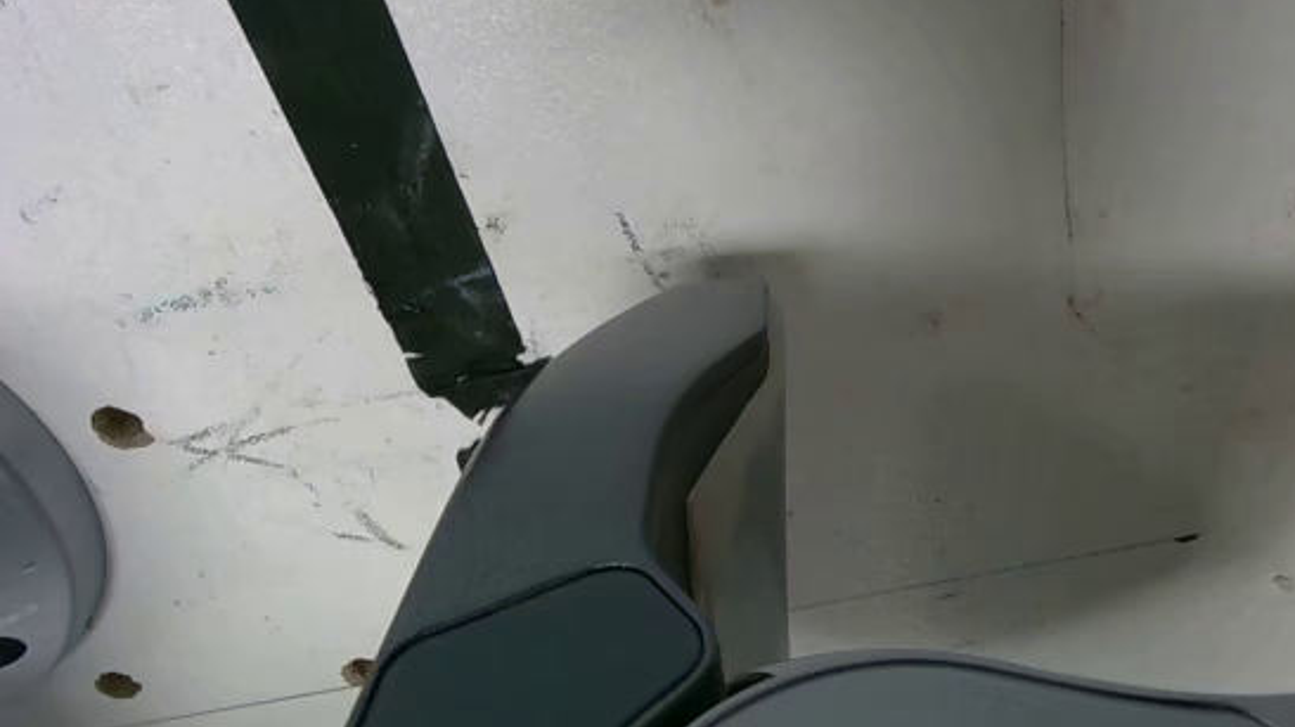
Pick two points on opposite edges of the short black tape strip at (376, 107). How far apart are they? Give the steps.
Physical size ≈ 2.0 cm
Opposite edges: (297, 141), (419, 89)
Size in pixels = √((419 − 297)² + (141 − 89)²) = 133 px
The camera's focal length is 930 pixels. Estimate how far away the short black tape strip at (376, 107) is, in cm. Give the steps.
Depth = focal length × physical size ÷ size in pixels = 930 × 2.0 ÷ 133 = 14.0 cm
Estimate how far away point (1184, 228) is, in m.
0.150
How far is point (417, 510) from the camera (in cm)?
17.0
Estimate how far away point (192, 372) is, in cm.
15.1
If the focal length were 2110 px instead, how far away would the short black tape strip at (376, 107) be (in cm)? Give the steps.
Depth = focal length × physical size ÷ size in pixels = 2110 × 2.0 ÷ 133 = 31.7 cm
